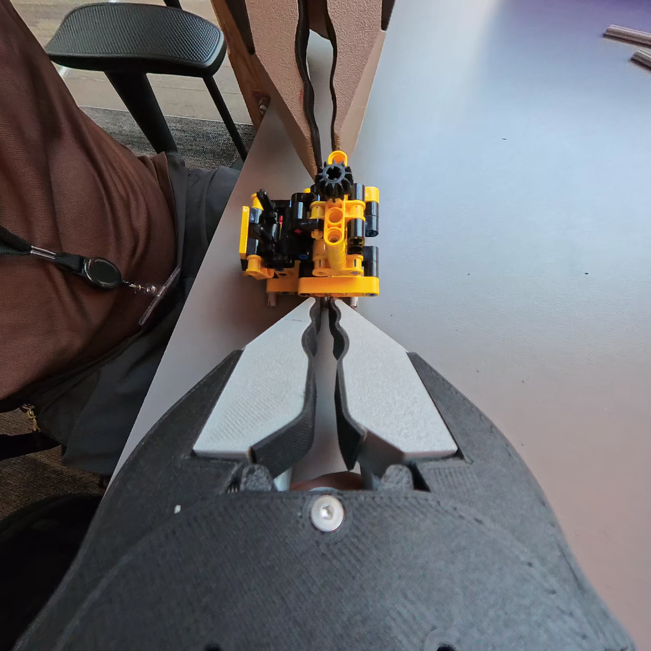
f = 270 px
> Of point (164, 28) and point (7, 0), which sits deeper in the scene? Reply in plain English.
Comparing point (164, 28) with point (7, 0), the object at greater depth is point (164, 28).
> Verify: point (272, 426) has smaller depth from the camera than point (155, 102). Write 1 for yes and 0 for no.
1
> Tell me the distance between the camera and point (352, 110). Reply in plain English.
The depth at point (352, 110) is 0.135 metres.
